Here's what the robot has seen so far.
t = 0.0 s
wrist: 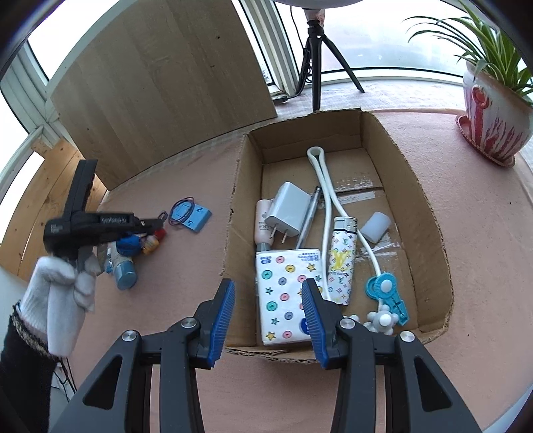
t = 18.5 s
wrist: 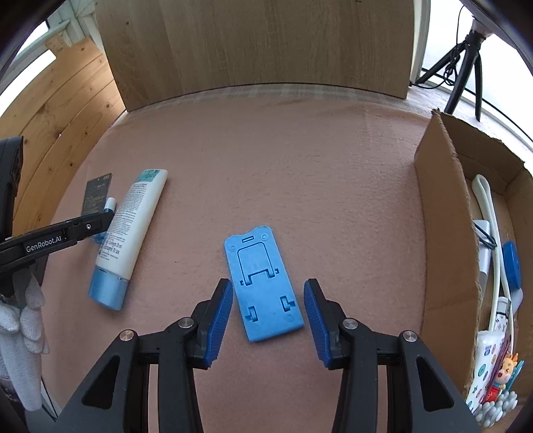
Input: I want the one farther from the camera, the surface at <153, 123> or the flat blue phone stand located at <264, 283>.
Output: The surface at <153, 123> is deeper.
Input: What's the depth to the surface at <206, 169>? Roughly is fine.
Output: 19 centimeters, roughly.
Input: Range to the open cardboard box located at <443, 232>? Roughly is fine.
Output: The open cardboard box located at <443, 232> sits about 10 centimeters away.
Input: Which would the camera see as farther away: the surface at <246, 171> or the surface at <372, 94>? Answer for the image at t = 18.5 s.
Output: My answer is the surface at <372, 94>.
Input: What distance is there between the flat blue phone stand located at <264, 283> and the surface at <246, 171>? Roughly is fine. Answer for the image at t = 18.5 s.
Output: It comes to 10 centimeters.
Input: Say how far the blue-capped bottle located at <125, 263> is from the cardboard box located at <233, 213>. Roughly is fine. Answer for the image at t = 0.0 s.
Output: Around 22 centimeters, point to point.
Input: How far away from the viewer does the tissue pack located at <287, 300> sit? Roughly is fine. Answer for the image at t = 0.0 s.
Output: It's about 15 centimeters away.
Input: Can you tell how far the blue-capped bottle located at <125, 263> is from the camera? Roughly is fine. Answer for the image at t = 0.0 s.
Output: Its depth is about 27 centimeters.
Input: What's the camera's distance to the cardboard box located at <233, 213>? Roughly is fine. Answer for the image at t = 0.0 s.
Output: Close to 19 centimeters.
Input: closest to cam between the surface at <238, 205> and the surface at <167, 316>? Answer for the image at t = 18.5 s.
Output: The surface at <167, 316>, it seems.
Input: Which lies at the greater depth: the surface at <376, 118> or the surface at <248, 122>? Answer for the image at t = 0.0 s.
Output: It would be the surface at <248, 122>.
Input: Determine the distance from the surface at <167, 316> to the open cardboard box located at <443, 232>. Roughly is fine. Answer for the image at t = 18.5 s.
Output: I'd say 21 centimeters.
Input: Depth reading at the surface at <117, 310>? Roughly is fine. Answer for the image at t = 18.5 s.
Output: It's roughly 14 centimeters from the lens.
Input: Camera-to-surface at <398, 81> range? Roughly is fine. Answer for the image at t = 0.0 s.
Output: That's 35 centimeters.
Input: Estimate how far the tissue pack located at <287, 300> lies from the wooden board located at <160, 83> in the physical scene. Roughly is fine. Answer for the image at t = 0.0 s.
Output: Estimated: 46 centimeters.
